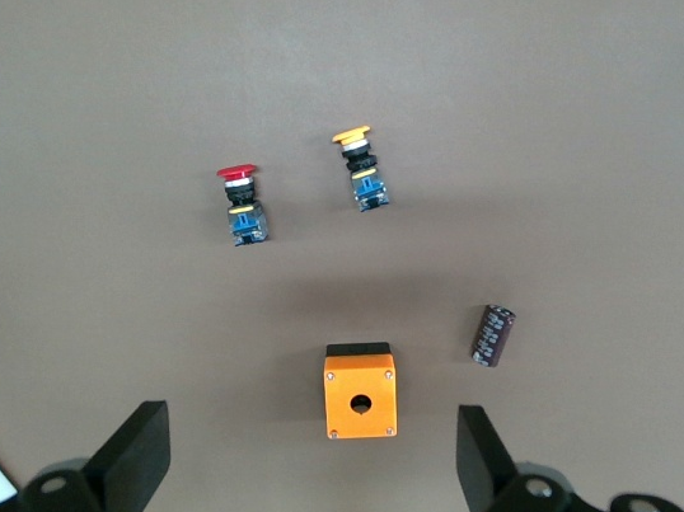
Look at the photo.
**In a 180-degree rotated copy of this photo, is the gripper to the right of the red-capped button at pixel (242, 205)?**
No.

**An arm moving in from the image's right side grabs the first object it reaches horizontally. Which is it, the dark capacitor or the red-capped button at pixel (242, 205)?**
The dark capacitor.

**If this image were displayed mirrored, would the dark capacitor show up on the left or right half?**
Left.

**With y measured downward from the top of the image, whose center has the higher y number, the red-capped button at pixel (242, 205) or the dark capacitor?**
The dark capacitor.

